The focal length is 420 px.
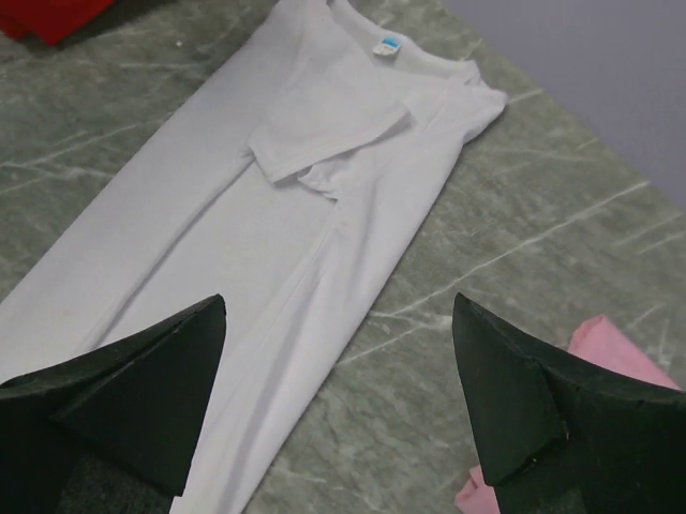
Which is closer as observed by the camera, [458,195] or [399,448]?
[399,448]

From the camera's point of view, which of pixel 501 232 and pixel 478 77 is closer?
pixel 501 232

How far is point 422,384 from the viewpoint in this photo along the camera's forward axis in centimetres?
36.5

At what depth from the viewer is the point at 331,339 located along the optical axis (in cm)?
37.2

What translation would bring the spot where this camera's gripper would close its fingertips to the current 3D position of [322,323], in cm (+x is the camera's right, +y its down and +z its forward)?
(-2.1, 4.3, 22.6)

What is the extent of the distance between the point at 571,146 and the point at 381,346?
29.8 centimetres

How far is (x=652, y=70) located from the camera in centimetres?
37.5

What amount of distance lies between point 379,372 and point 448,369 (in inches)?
2.40

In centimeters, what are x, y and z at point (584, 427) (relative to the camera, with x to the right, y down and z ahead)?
(3.6, 2.7, 6.4)

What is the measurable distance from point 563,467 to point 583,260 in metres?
0.390

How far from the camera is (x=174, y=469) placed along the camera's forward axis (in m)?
0.108

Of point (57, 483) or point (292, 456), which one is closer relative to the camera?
point (57, 483)

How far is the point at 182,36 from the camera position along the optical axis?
462mm

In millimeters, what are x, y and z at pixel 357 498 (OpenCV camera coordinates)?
(5, 196, 335)

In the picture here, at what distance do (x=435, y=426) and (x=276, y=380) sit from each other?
0.141 meters

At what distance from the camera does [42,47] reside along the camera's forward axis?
44.6 cm

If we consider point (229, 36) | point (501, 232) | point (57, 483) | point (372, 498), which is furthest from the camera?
point (229, 36)

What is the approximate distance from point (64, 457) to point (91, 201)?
0.395m

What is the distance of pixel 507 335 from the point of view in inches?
4.09

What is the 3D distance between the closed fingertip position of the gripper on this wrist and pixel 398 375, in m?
0.238

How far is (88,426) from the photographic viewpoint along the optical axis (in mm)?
74

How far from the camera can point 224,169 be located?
0.416m

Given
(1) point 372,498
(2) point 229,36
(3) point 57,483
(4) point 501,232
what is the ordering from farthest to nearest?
(2) point 229,36 → (4) point 501,232 → (1) point 372,498 → (3) point 57,483

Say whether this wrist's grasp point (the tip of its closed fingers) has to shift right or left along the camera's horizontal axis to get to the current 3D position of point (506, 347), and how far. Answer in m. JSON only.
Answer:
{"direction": "right", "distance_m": 0.041}

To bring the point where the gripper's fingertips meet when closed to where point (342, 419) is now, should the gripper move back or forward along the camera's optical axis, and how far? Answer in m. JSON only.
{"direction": "forward", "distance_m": 0.204}

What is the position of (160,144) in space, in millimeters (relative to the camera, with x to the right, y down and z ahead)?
(-191, -111, 420)

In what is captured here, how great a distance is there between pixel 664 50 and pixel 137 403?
18.25 inches
